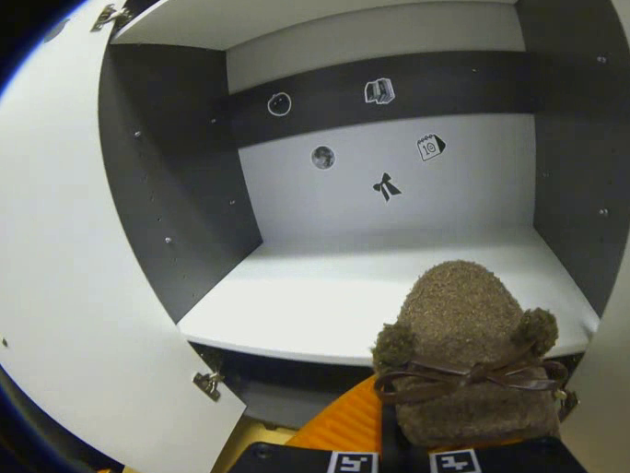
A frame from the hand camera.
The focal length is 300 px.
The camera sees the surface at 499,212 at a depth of 0.403m.
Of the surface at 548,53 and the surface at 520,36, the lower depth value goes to the surface at 548,53.
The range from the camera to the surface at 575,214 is 0.228m.
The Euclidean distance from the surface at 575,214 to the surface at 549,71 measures 0.211m.
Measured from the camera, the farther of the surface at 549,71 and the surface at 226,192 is the surface at 226,192.
